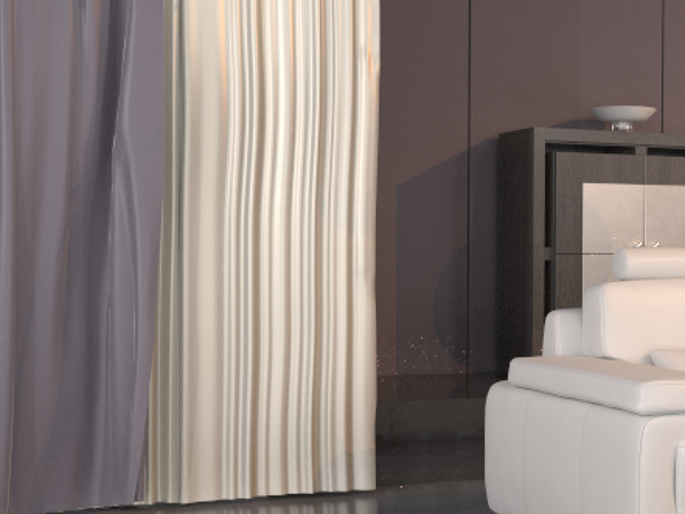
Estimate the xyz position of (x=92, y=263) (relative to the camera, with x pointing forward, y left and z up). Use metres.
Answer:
(4.44, 0.78, -0.02)

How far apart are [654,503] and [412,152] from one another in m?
3.02

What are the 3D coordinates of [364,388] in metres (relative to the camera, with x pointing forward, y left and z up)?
(4.76, -0.08, -0.46)

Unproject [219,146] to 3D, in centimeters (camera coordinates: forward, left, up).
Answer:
(460, 40, 36)

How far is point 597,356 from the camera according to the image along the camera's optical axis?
398 centimetres

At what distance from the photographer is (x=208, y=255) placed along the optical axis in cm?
459

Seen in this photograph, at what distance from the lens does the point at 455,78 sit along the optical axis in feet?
20.0

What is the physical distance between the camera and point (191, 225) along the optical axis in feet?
15.0

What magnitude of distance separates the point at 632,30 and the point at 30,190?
325cm

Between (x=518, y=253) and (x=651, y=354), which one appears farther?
(x=518, y=253)

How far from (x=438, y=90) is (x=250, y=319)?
6.20ft

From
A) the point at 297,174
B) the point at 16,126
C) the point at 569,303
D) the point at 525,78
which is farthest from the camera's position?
the point at 525,78

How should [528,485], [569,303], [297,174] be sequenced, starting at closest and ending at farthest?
[528,485]
[297,174]
[569,303]

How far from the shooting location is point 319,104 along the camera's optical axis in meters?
4.69

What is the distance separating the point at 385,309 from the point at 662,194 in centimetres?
132

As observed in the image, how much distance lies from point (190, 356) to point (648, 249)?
153 centimetres

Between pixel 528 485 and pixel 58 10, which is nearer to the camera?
pixel 528 485

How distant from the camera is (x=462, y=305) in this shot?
612cm

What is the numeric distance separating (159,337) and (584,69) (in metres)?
2.69

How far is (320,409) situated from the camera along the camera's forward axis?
472 centimetres

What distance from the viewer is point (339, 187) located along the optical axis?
4.73m

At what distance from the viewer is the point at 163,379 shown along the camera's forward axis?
4.56 metres

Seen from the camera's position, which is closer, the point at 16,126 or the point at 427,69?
the point at 16,126
